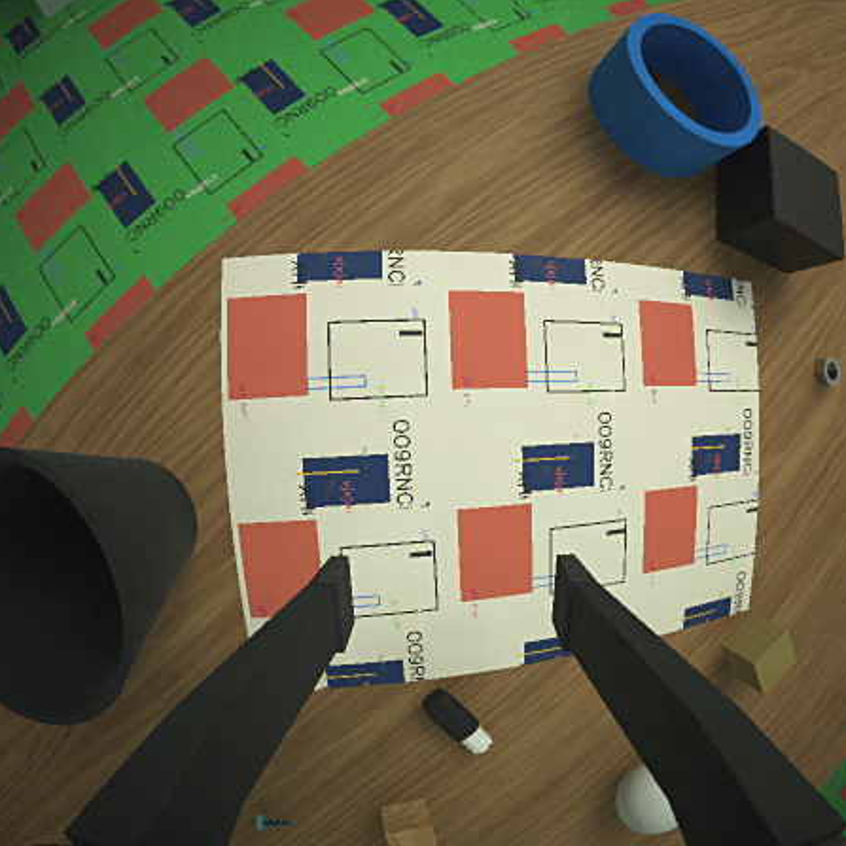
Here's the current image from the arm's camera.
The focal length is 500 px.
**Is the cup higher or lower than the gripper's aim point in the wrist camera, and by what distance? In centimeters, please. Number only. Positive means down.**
0.2

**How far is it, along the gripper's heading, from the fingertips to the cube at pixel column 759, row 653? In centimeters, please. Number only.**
6.9

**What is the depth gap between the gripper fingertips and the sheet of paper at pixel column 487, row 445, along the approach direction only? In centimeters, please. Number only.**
8.2

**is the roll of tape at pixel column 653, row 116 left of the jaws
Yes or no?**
No.

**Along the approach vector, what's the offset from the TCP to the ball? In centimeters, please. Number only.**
3.5

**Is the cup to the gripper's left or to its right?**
left

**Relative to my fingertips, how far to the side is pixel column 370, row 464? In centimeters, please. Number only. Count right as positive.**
-3.7

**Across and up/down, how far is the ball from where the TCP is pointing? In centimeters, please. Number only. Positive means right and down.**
(11.1, 17.4)

